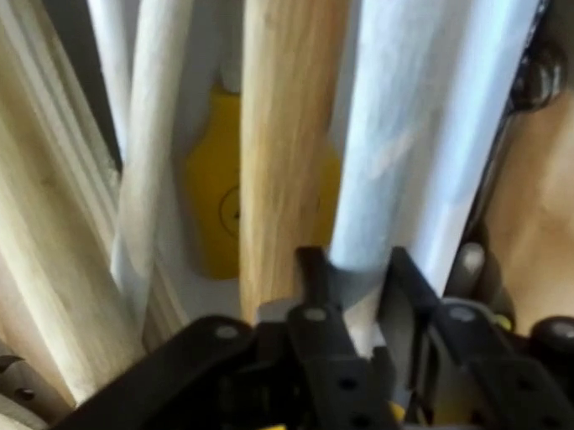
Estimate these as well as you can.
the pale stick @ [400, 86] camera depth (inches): 5.8
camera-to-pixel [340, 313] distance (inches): 5.1
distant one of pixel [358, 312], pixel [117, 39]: pixel [358, 312]
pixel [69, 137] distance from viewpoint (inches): 5.6
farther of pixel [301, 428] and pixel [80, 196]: pixel [80, 196]
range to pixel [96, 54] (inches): 5.9
